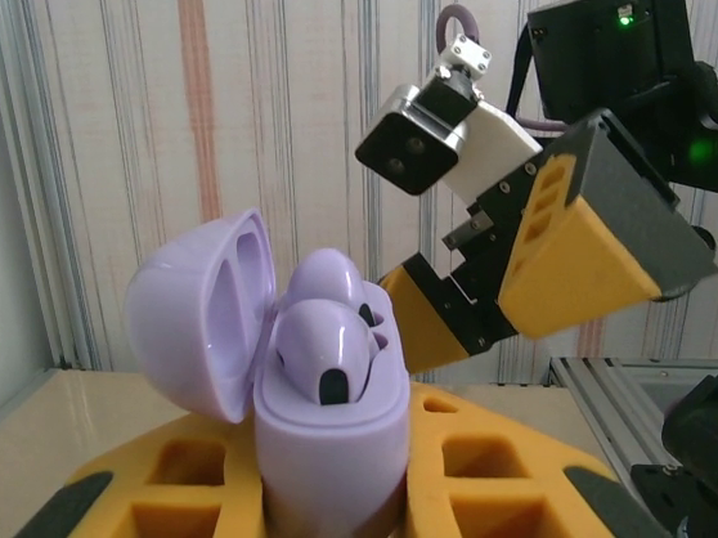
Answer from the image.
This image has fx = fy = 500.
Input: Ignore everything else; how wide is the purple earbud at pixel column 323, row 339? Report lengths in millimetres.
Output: 12 millimetres
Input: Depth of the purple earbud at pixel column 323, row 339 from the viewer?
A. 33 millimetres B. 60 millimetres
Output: B
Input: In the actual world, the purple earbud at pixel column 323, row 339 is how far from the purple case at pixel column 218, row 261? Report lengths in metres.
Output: 0.017 metres
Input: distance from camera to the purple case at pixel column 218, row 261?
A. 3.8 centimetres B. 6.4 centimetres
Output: B
